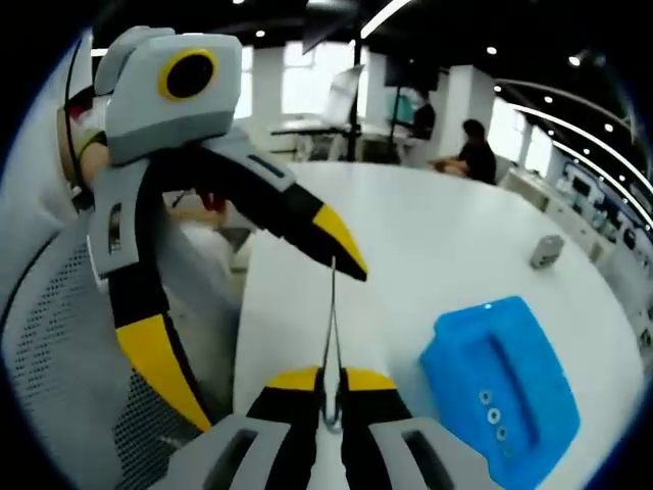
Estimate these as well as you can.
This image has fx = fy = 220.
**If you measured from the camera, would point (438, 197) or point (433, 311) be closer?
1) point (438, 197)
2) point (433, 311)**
2

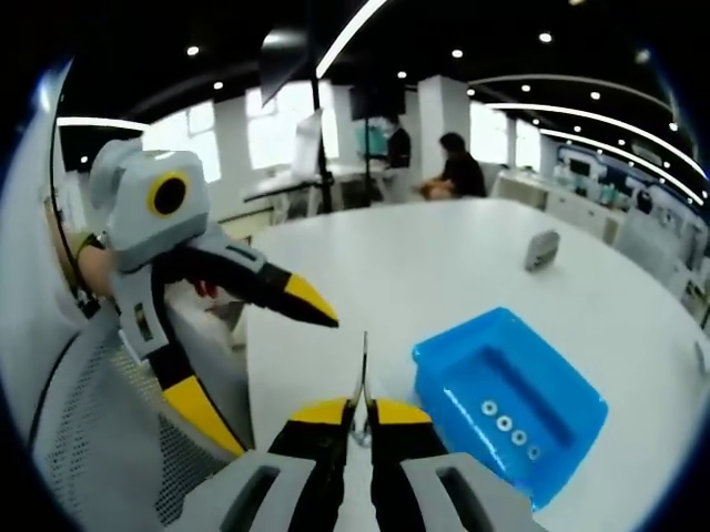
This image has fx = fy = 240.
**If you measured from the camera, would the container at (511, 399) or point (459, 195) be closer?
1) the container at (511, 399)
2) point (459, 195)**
1

